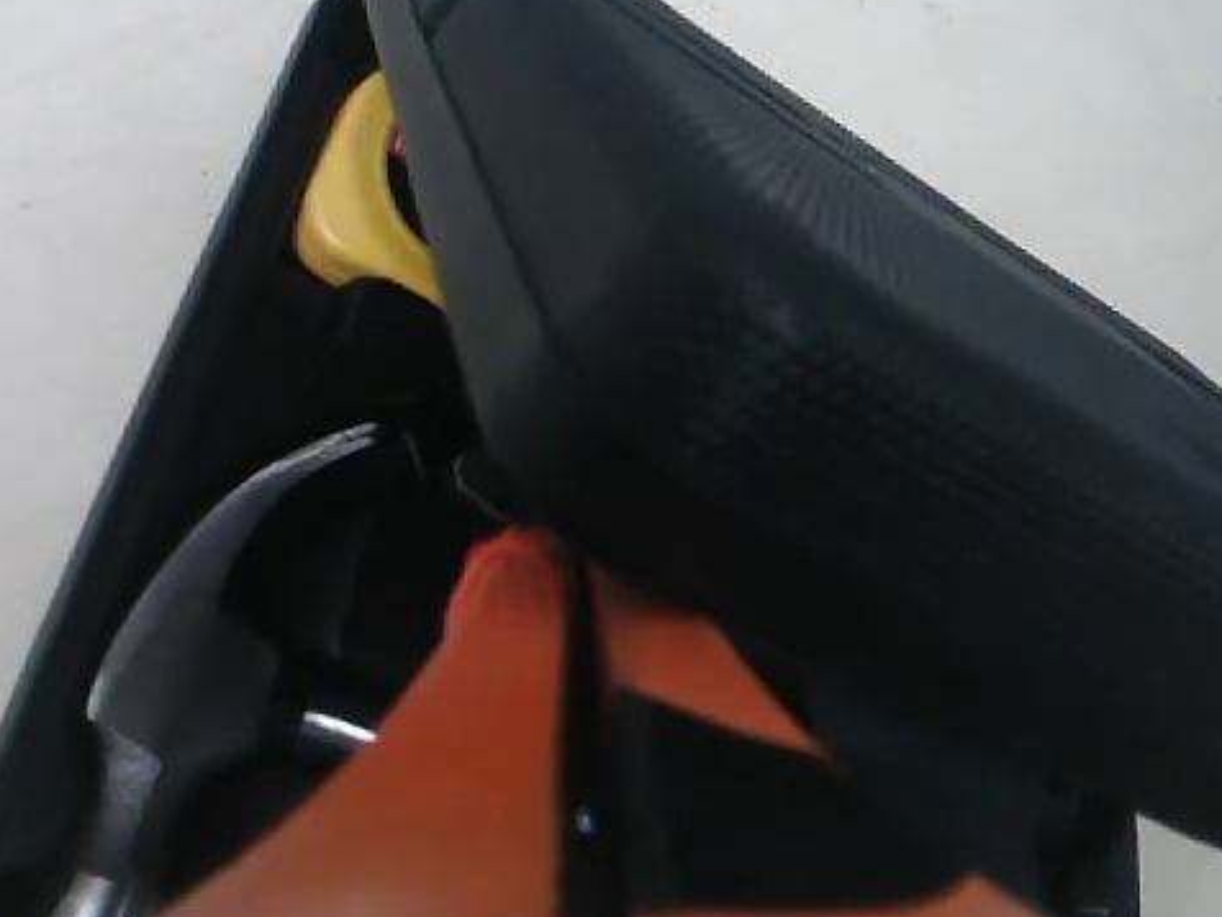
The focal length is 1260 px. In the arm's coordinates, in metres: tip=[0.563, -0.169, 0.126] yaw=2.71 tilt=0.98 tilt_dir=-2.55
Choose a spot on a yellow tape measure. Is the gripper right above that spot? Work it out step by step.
Yellow tape measure: pixel (332, 240)
Going straight down, the gripper lands at: (145, 718)
Offset right in the picture ≈ 0.020 m
Offset up in the picture ≈ 0.086 m
Picture right, in the arm's axes = (cos(yaw), sin(yaw)) = (cos(2.71), sin(2.71)) = (-0.908, 0.418)
Picture up, in the arm's axes = (-sin(yaw), cos(yaw)) = (-0.418, -0.908)
Move = offset right × picture right + offset up × picture up = 0.020 × (-0.908, 0.418) + 0.086 × (-0.418, -0.908) = (-0.054, -0.070) m
Target = tip + move = (0.563, -0.169) + (-0.054, -0.070) = (0.509, -0.239) m
Distance to move = √((-0.054)² + (-0.070)²) = 0.088 m
Lined up (within 0.02 m)? 0.088 ≥ 0.02, so no
